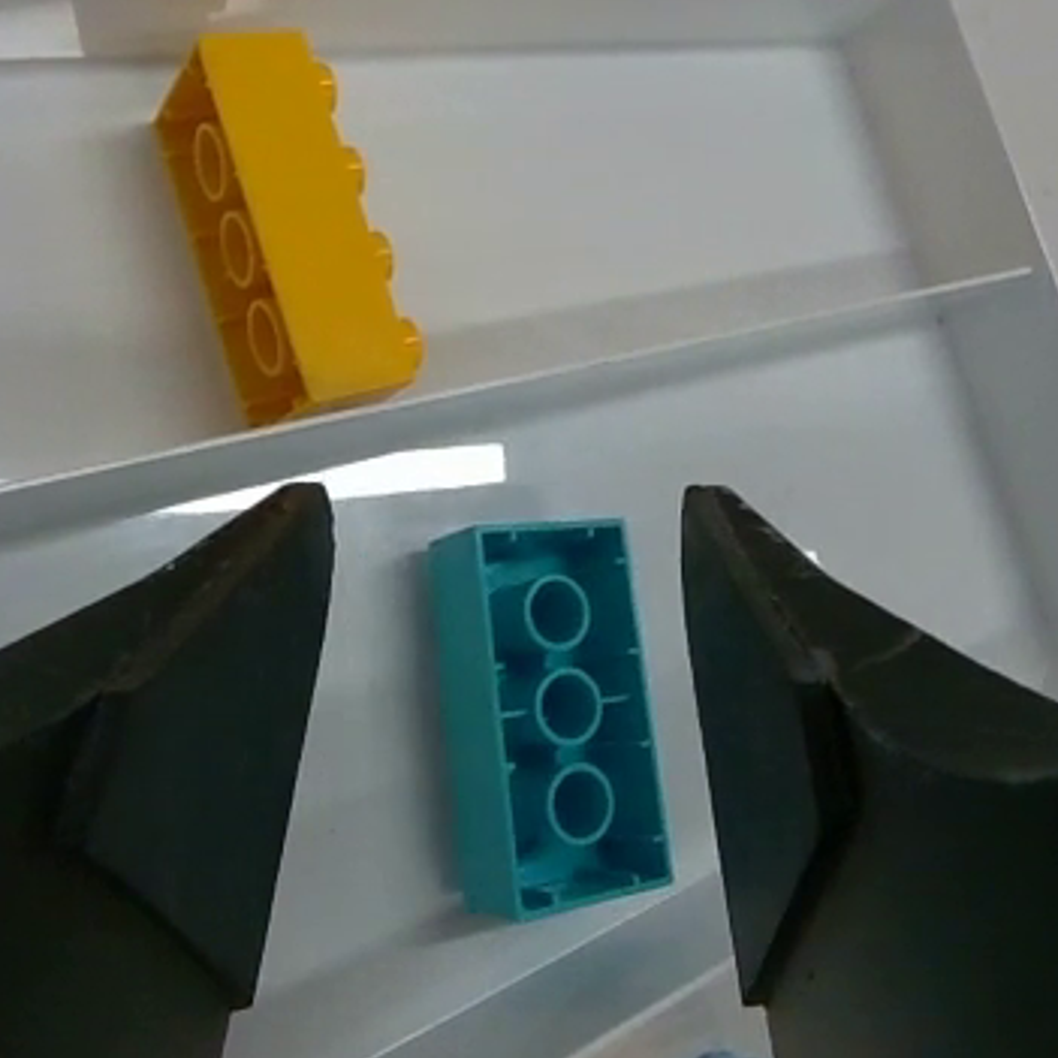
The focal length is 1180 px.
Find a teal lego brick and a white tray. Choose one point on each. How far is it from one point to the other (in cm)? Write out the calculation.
Teal lego brick: at (544, 679), depth ≈ 20.0 cm
White tray: at (691, 185), depth ≈ 27.9 cm
Gap in the image plane ≈ 10.2 cm
Depth gap = 27.9 - 20.0 = 7.9 cm
Straight-line distance = √(gap in the image plane² + depth gap²) = √(10.2² + 7.9²) = 12.9 cm
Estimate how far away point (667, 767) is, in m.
0.235
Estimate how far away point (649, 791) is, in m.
0.203
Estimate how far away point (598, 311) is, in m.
0.255
